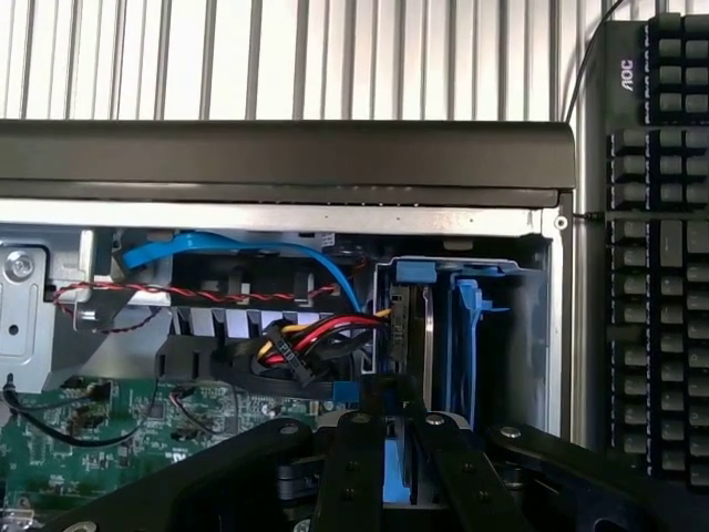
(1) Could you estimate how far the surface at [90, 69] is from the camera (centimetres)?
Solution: Looking through the camera, the surface at [90, 69] is about 37.5 cm away.
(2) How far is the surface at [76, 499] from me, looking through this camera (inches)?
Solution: The camera is separated from the surface at [76, 499] by 13.1 in.
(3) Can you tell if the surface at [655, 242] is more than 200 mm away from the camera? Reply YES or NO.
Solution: YES
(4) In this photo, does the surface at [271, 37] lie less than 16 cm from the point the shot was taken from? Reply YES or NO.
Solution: NO
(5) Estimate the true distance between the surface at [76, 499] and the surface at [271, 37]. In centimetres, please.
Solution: The vector from the surface at [76, 499] to the surface at [271, 37] has a length of 40.1 cm.
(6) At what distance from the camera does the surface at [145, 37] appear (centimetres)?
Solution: The surface at [145, 37] is at a depth of 37.3 cm.
